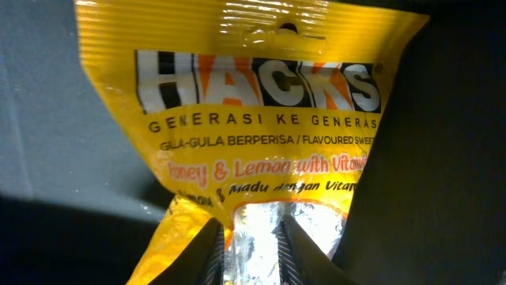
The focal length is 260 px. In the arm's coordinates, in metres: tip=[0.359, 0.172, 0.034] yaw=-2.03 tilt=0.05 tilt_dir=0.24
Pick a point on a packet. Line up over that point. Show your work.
Packet: pixel (243, 83)
Where the gripper would land: (250, 235)
Offset right in the image ≈ -0.003 m
Offset up in the image ≈ 0.053 m
Image right, in the arm's axes = (cos(yaw), sin(yaw)) = (cos(-2.03), sin(-2.03)) = (-0.443, -0.896)
Image up, in the arm's axes = (-sin(yaw), cos(yaw)) = (0.896, -0.443)
Move = offset right × image right + offset up × image up = -0.003 × (-0.443, -0.896) + 0.053 × (0.896, -0.443) = (0.049, -0.021) m
New position = tip + move = (0.359, 0.172) + (0.049, -0.021) = (0.408, 0.151) m
Length of the move = √(0.049² + (-0.021)²) = 0.053 m
Lined up before the move (within 0.02 m)? 0.053 ≥ 0.02, so no
